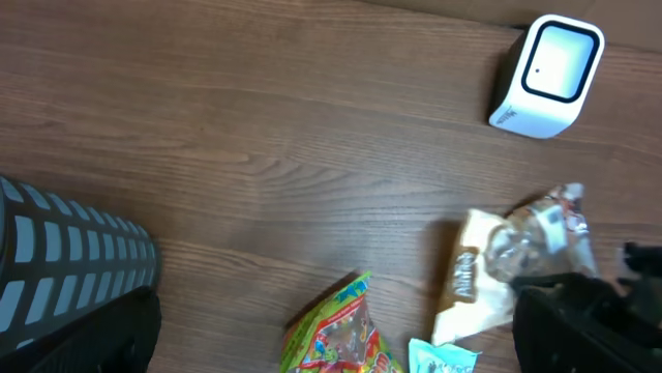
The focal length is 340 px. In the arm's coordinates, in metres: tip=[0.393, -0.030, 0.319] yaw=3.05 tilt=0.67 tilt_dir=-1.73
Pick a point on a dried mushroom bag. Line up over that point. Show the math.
Dried mushroom bag: pixel (532, 244)
Spot straight below the gripper: (316, 269)
Offset right in the image ≈ 0.257 m
Offset up in the image ≈ 0.032 m
Image right, in the arm's axes = (cos(yaw), sin(yaw)) = (cos(3.05), sin(3.05)) = (-0.996, 0.091)
Image up, in the arm's axes = (-sin(yaw), cos(yaw)) = (-0.091, -0.996)
Move = offset right * image right + offset up * image up = 0.257 * (-0.996, 0.091) + 0.032 * (-0.091, -0.996) = (-0.259, -0.008) m
New position = tip + move = (0.393, -0.030) + (-0.259, -0.008) = (0.134, -0.038) m
Distance to move = sqrt((-0.259)^2 + (-0.008)^2) = 0.259 m
Lined up already (within 0.02 m)? 0.259 >= 0.02, so no
